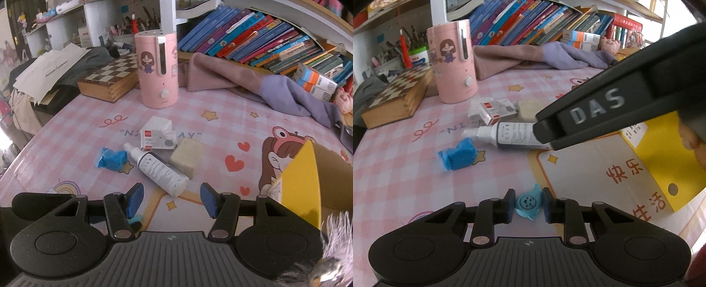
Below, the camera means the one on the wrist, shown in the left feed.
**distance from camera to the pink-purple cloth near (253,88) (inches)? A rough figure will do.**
14

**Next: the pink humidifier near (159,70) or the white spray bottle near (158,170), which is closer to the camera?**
white spray bottle

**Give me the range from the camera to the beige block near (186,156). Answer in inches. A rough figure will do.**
9

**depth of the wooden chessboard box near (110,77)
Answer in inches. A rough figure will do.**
15

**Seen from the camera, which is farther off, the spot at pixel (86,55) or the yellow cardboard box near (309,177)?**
spot at pixel (86,55)

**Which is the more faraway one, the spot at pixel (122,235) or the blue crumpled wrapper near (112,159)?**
blue crumpled wrapper near (112,159)

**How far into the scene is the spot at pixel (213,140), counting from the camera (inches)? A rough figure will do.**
12

